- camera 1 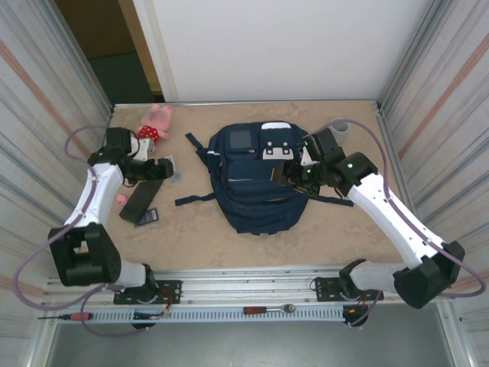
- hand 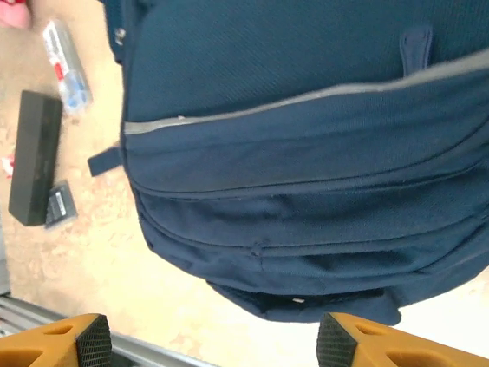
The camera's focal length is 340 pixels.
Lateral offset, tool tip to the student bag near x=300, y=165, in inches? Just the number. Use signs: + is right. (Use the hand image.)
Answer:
+1.8
